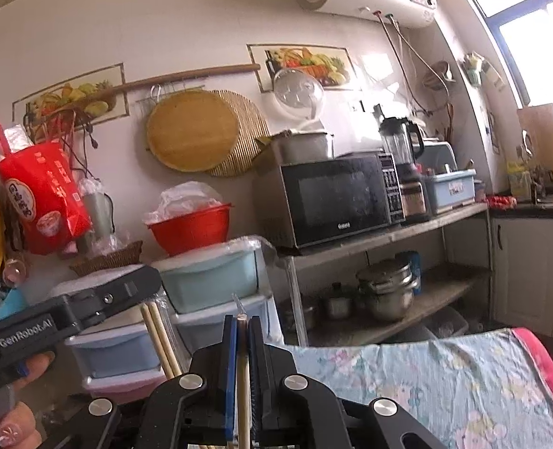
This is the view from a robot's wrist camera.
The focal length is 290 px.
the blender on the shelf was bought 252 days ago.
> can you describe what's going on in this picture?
it's a kitchen seen from behind a dark mechanical gripper holding some thin wooden sticks. a shelf along the wall holds a microwave and a blender, with metal pots below and plastic tubs off to the left. in front there's a surface with a pale blue patterned cover, and fruit pictures and round boards are up on the wall.
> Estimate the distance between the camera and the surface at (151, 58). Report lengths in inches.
42
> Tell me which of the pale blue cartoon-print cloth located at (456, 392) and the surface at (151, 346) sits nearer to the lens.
pale blue cartoon-print cloth located at (456, 392)
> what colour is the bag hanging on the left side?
the bag hanging on the left is red.
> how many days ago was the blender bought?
the blender was bought 252 days ago.
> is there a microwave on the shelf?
yes, there's a microwave sitting on the shelf.
